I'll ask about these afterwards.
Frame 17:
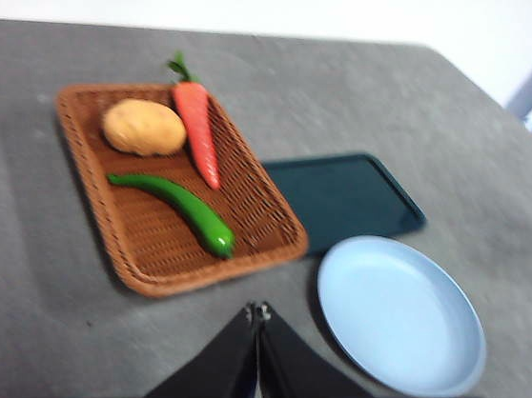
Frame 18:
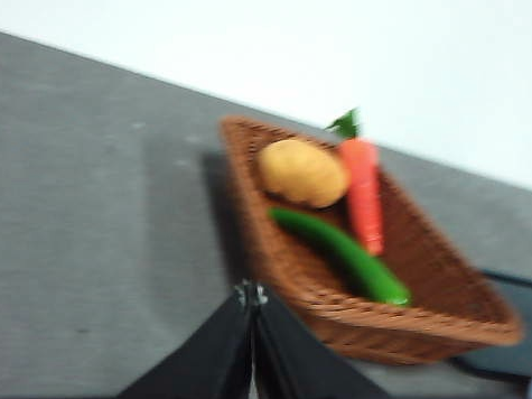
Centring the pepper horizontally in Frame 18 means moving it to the left.
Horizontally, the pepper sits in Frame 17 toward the left.
